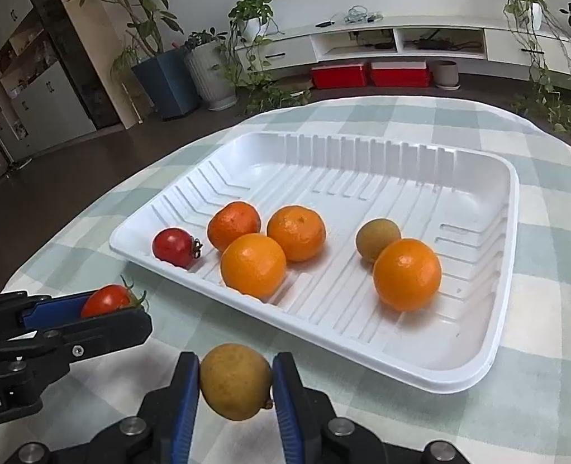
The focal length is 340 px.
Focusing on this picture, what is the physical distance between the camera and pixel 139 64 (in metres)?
2.203

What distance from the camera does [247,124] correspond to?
1.545 feet

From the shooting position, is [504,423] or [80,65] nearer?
[504,423]

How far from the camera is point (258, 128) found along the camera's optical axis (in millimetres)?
445

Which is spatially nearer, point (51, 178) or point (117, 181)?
point (117, 181)

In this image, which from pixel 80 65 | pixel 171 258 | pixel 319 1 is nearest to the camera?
pixel 171 258

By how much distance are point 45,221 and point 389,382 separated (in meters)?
2.357

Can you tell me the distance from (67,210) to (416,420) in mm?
2253

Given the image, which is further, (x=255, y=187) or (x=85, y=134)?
(x=85, y=134)

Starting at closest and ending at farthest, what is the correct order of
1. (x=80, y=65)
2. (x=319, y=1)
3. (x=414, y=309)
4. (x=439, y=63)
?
(x=414, y=309) < (x=439, y=63) < (x=319, y=1) < (x=80, y=65)

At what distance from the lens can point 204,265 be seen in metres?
0.247

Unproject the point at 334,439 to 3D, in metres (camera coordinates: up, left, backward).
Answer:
(-0.050, -0.014, -0.073)

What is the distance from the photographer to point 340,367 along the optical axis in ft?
0.522

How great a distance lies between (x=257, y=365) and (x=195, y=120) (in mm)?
2442

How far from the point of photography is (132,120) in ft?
9.289

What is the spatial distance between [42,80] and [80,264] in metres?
3.848

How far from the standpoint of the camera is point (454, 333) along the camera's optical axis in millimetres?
158

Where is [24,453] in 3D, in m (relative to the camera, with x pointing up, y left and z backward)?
(-0.049, 0.058, -0.048)

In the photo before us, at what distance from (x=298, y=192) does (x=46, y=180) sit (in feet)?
10.579

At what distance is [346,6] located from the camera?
5.965ft

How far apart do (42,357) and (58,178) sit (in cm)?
308.5

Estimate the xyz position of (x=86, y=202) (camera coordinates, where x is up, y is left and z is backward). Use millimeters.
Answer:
(206, 1188, -1817)

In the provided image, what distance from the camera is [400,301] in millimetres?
163
